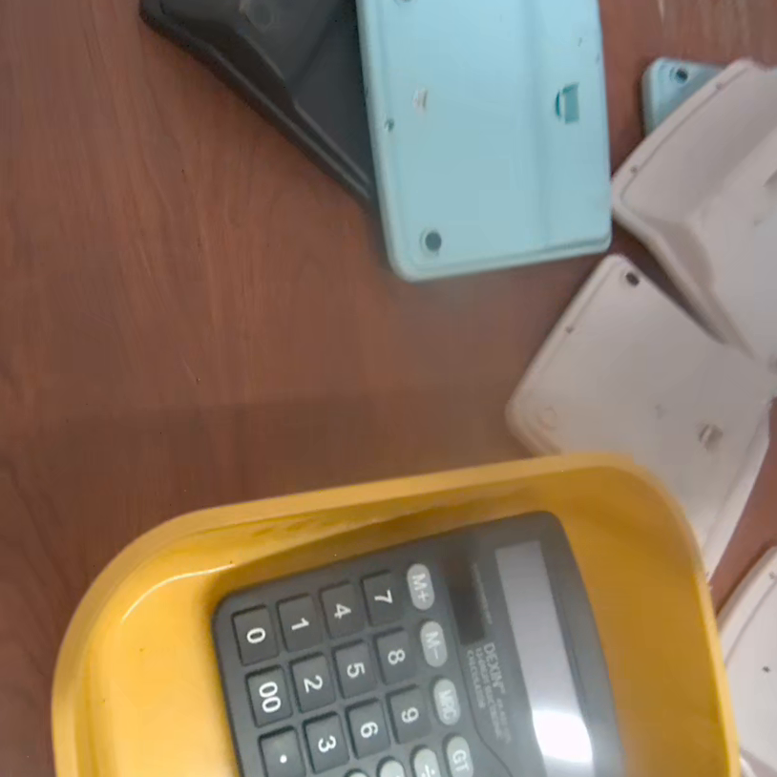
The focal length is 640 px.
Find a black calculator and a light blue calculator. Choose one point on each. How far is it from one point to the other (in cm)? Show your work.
Black calculator: pixel (412, 665), depth: about 24.5 cm
Light blue calculator: pixel (475, 37), depth: about 27.3 cm
Offset in the image plane: about 24.4 cm
Depth offset = 27.3 - 24.5 = 2.8 cm
Distance = sqrt(offset in the image plane^2 + depth offset^2) = sqrt(24.4^2 + 2.8^2) = 24.6 cm
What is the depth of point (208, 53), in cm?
26.2
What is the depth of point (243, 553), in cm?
23.2
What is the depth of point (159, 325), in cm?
25.5
